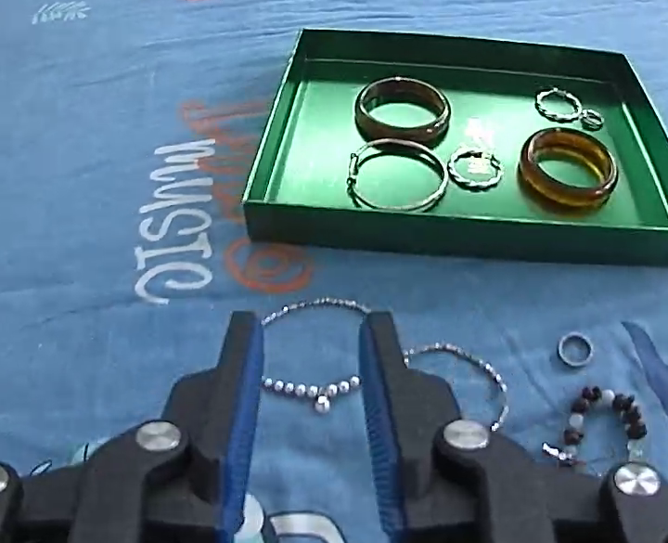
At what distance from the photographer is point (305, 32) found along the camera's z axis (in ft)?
1.528

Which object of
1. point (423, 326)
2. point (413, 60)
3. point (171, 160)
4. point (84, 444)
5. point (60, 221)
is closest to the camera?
point (84, 444)

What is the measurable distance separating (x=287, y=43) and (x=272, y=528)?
42.8 centimetres

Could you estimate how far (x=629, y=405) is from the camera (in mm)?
275

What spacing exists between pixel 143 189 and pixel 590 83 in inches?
15.50

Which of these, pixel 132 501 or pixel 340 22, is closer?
pixel 132 501

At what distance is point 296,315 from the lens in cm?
32.7

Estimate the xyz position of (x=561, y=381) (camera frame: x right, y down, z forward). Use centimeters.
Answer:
(12.4, 6.4, 29.3)

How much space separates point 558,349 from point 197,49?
0.421 meters

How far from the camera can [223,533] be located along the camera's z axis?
0.073m

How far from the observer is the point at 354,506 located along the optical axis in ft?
0.870

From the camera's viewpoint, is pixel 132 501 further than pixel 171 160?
No

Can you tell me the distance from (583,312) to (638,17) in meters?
0.457

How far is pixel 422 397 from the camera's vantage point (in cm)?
9.5

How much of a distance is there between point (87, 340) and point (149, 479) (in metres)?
0.270

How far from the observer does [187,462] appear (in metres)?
0.080

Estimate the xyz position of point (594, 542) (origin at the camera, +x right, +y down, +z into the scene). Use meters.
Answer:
(0.038, 0.041, 0.071)

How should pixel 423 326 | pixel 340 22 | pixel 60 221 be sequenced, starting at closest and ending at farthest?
pixel 423 326, pixel 60 221, pixel 340 22

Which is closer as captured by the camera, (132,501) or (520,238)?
(132,501)

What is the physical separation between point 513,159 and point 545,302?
12.7cm

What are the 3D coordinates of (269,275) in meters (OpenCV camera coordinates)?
(-0.039, 0.003, 0.343)

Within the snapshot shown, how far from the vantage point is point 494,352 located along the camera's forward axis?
30.7cm

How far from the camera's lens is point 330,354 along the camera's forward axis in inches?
12.27
